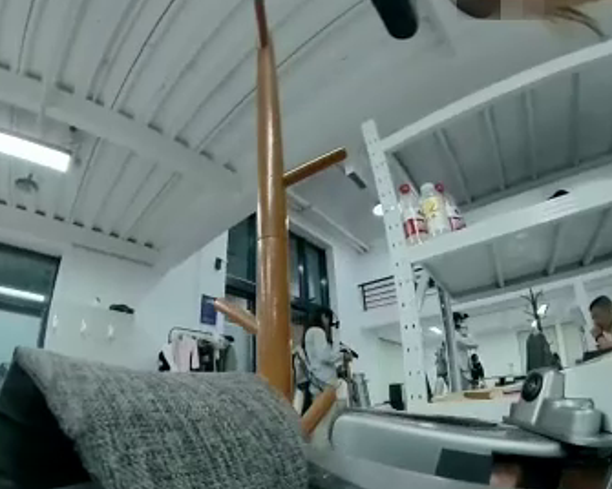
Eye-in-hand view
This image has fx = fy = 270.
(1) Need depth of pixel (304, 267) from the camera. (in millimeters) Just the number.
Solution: 6617
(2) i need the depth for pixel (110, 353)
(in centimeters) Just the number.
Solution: 219.6
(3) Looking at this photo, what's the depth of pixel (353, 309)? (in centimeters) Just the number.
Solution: 743.9
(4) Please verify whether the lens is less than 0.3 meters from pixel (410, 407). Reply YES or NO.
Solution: NO
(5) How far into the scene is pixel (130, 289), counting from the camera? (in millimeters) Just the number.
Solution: 3012
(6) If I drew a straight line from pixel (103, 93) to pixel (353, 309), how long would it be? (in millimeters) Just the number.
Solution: 7052
